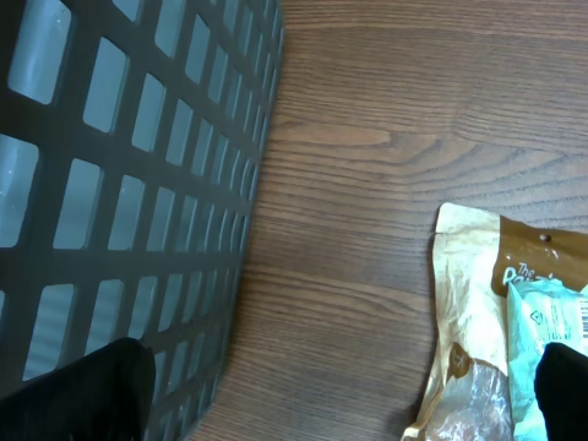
Distance from the fingertips to the teal packet seen at x=557, y=314: 206 millimetres.
